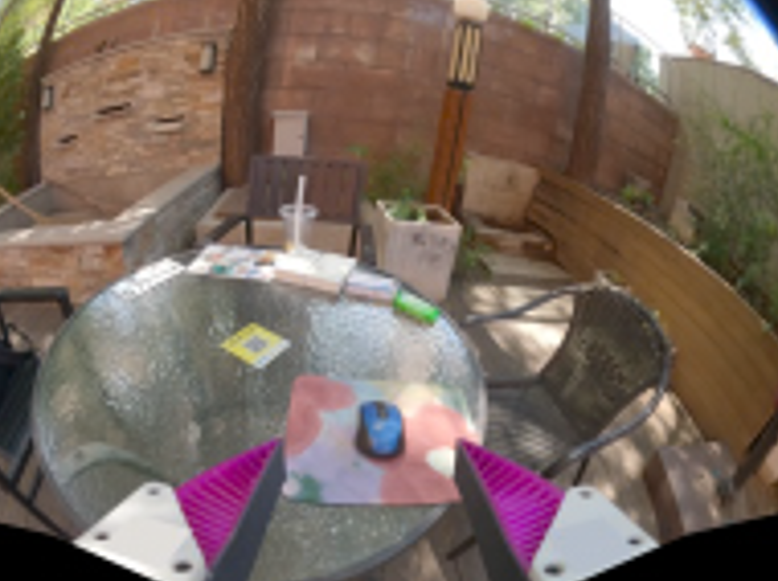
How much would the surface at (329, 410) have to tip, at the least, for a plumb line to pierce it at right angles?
2 deg

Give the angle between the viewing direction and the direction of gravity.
62 deg

